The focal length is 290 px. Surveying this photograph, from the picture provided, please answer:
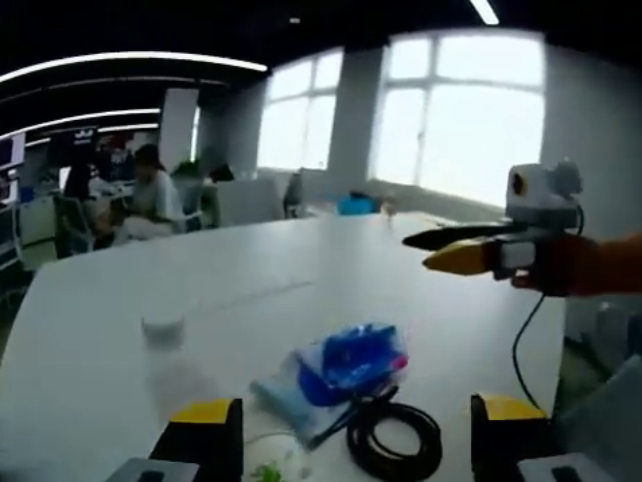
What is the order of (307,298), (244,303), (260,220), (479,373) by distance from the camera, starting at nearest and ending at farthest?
(479,373)
(244,303)
(307,298)
(260,220)

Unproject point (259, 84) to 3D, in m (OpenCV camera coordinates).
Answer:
(-1.117, -2.743, 4.362)

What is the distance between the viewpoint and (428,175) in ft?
8.473

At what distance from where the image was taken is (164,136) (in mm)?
4709

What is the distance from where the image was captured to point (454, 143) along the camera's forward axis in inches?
92.22

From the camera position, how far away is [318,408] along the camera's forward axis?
29.3 cm

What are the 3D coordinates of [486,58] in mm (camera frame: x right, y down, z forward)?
(1458, -1790, 1945)

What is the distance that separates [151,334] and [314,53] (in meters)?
4.252

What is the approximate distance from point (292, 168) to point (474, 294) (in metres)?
3.588

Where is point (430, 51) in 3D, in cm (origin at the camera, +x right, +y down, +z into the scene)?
(104.3, -201.2, 233.6)

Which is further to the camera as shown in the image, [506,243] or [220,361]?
[220,361]

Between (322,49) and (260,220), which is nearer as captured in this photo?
(260,220)

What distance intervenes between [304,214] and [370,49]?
7.671 feet

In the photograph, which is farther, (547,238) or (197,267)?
(197,267)

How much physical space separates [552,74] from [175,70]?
5.333m

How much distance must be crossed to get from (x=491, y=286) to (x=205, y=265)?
32.57 inches

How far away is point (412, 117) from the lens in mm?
2615

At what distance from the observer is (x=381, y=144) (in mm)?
2927

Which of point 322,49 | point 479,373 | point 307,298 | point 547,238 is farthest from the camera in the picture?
point 322,49

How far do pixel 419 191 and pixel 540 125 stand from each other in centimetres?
135.9

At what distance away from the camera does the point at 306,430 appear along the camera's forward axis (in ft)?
0.829

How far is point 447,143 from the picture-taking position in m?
2.392

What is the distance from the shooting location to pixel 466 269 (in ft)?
0.710
